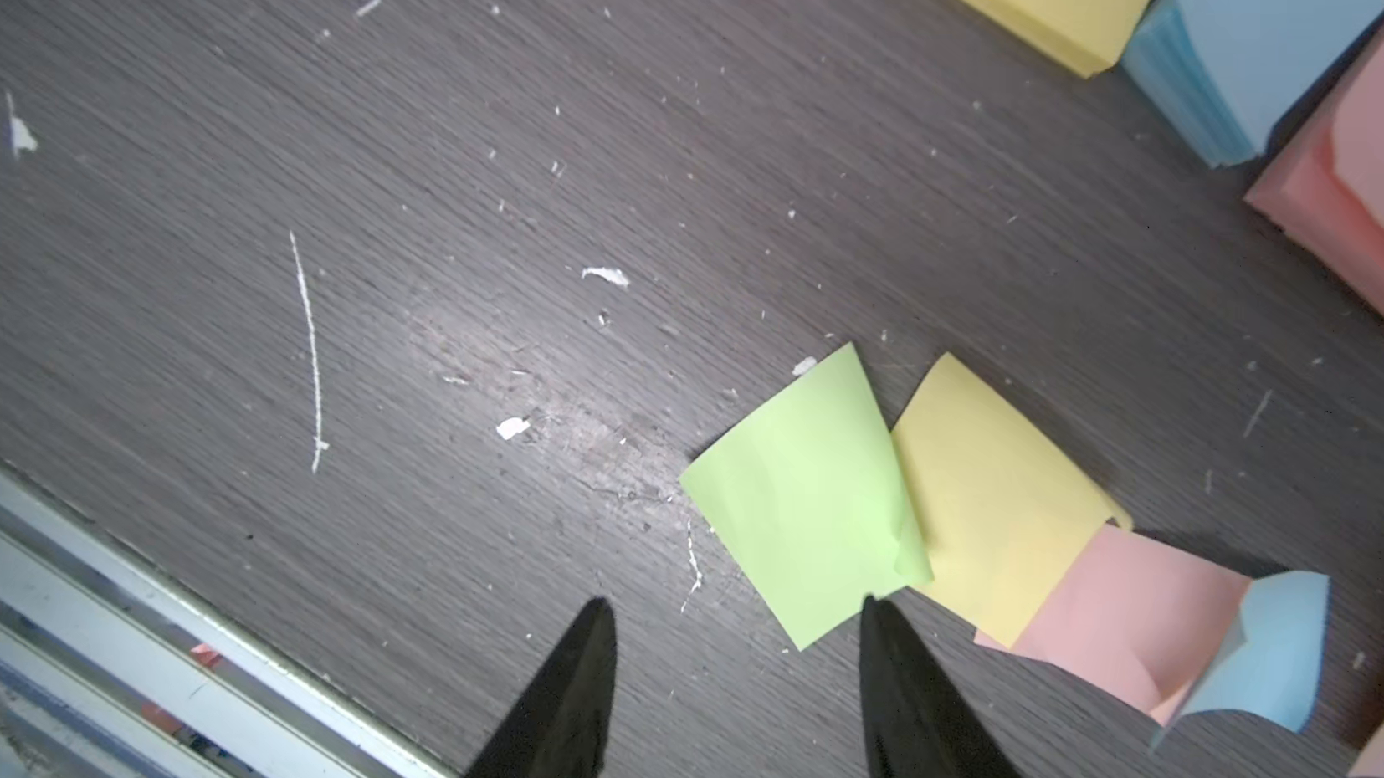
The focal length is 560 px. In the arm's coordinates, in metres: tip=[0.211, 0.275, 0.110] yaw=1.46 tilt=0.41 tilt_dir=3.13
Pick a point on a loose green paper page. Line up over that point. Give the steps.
Loose green paper page: at (802, 493)
Where the gripper would land: (765, 446)
Gap right in the picture ≈ 0.014 m
Gap up in the picture ≈ -0.015 m
Picture right, in the arm's axes = (cos(yaw), sin(yaw)) = (cos(1.46), sin(1.46)) = (0.111, 0.994)
Picture up, in the arm's axes = (-sin(yaw), cos(yaw)) = (-0.994, 0.111)
Move = gap right × picture right + gap up × picture up = 0.014 × (0.111, 0.994) + (-0.015) × (-0.994, 0.111) = (0.016, 0.012) m
Goal = tip + move = (0.211, 0.275) + (0.016, 0.012) = (0.227, 0.287) m
Length of the move = √(0.016² + 0.012²) = 0.02000 m
Lined up to begin with (within 0.02 m)? 0.02000 ≥ 0.02, so no
